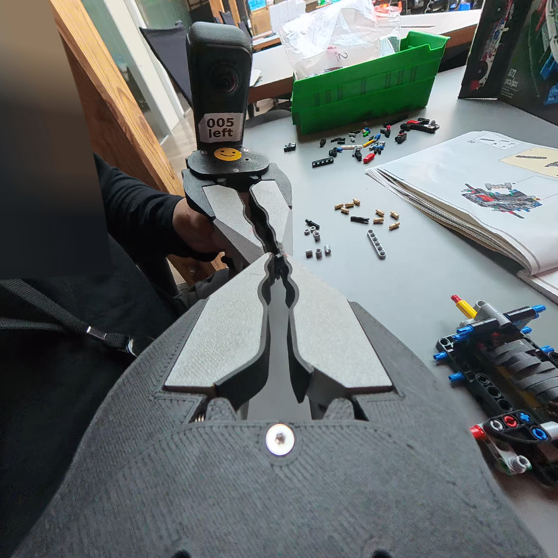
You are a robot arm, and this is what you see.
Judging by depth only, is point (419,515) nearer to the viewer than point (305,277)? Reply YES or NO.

YES

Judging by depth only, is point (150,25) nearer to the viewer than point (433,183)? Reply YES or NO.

NO

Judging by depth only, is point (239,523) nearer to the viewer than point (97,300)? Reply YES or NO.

YES

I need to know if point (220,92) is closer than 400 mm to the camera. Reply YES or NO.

YES

